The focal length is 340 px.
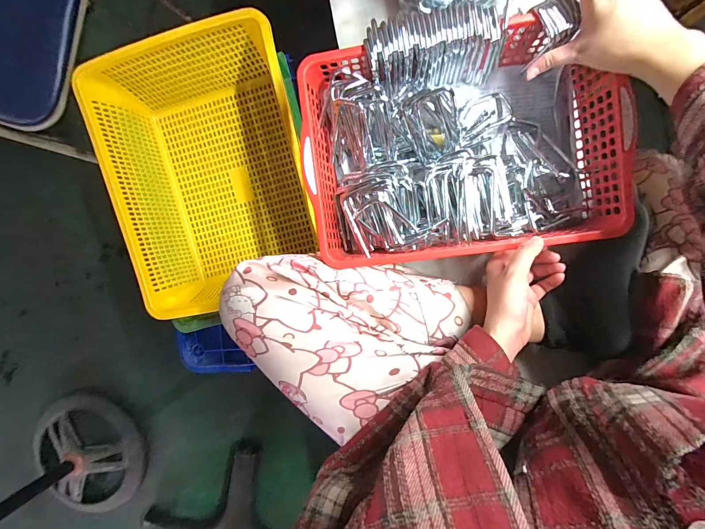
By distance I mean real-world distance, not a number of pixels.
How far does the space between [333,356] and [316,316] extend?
4.9 cm

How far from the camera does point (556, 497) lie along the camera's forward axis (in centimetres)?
22.8

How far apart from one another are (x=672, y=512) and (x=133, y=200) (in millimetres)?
664

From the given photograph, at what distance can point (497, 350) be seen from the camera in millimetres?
352

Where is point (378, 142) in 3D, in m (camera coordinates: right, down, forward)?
(0.037, -0.170, 0.476)

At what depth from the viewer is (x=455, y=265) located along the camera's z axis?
488 mm

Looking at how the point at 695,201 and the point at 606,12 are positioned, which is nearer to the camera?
the point at 695,201

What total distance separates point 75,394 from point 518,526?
4.968 feet

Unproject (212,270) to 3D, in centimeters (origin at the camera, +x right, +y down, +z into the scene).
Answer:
(-26.6, 1.2, 65.7)

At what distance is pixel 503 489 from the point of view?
0.215m

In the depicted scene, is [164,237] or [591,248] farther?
[164,237]

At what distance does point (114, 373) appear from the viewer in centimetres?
125.1

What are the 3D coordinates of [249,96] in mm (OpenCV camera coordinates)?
(-176, -289, 594)

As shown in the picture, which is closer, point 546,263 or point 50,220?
point 546,263

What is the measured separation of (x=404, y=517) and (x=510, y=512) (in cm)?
6.6

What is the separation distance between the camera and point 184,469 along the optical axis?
125.9 centimetres

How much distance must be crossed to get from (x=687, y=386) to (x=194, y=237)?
725 mm

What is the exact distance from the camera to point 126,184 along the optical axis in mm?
527

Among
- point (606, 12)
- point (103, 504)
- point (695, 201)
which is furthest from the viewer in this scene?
point (103, 504)

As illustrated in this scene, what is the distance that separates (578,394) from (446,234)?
218 millimetres

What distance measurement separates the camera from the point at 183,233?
61.8 centimetres

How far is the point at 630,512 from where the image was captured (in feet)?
0.639

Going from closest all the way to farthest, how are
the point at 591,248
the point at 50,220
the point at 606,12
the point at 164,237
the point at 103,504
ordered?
the point at 606,12 → the point at 591,248 → the point at 164,237 → the point at 103,504 → the point at 50,220
